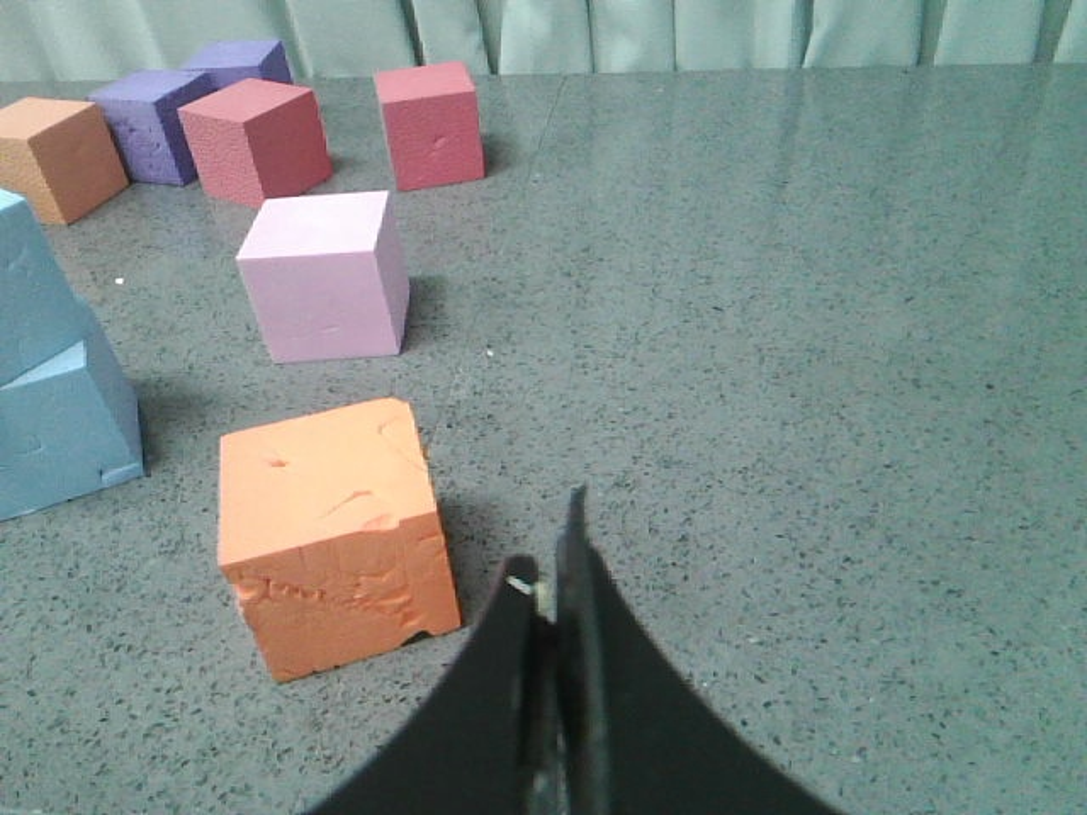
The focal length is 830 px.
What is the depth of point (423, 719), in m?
0.076
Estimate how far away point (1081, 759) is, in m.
0.237
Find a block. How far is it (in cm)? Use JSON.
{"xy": [333, 559], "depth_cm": 24.8}
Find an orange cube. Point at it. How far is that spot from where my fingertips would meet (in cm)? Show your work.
Where the fingertips would meet: at (559, 617), depth: about 11.7 cm
Orange cube: at (58, 151), depth: about 53.5 cm
Ahead = object depth - fingertip depth = 53.5 - 11.7 = 41.8 cm
Right of the fingertips: about -30.7 cm
Down from the fingertips: about -18.2 cm
Straight-line distance = sqrt(ahead^2 + right^2 + down^2) = sqrt(41.8^2 + (-30.7)^2 + (-18.2)^2) = 55.0 cm
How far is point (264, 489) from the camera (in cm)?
25.9
